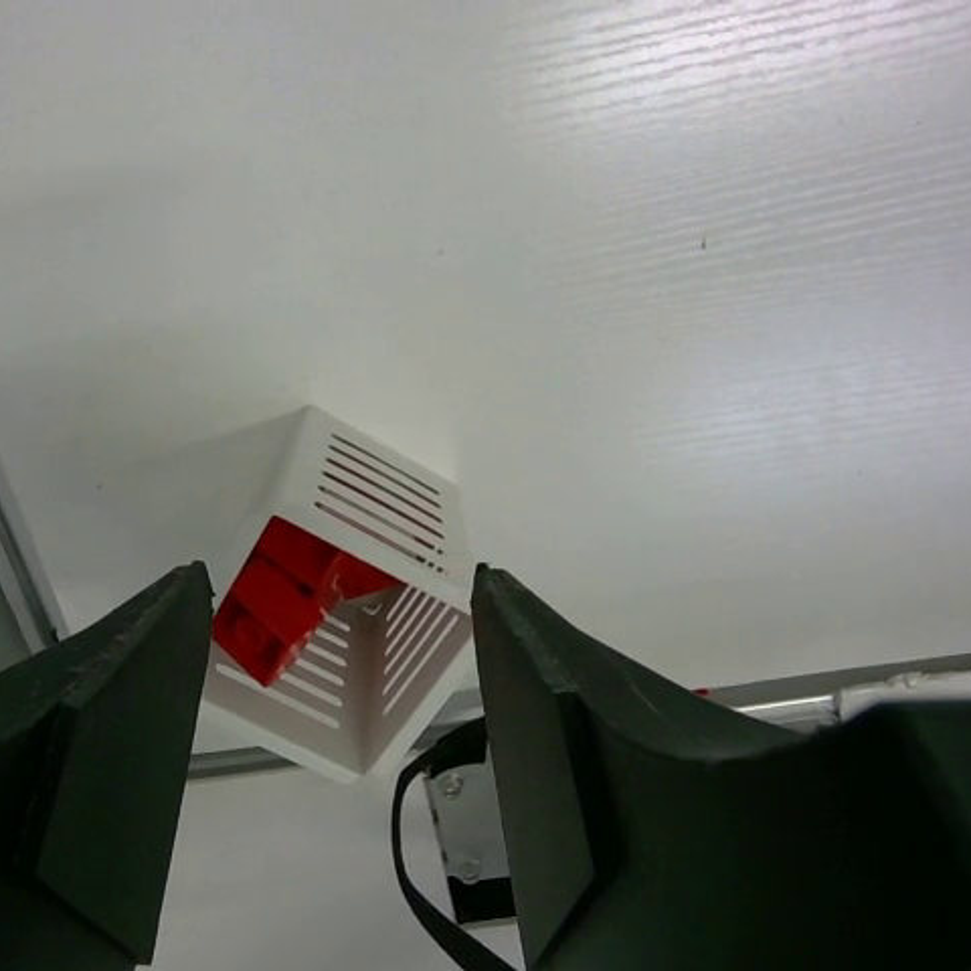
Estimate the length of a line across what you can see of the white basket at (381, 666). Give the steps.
Physical size ≈ 12.6 cm
Opposite edges: (262, 745), (420, 467)
Apparent size = √((420 − 262)² + (745 − 467)²) = 320 px
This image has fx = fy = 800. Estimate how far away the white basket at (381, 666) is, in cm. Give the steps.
Distance from the camera = focal length × physical size / apparent size = 800 × 12.6 / 320 = 31.5 cm
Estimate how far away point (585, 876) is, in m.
0.073
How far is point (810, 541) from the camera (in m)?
0.348
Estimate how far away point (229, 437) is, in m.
0.339
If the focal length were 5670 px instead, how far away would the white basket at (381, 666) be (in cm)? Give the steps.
Distance from the camera = focal length × physical size / apparent size = 5670 × 12.6 / 320 = 223.3 cm
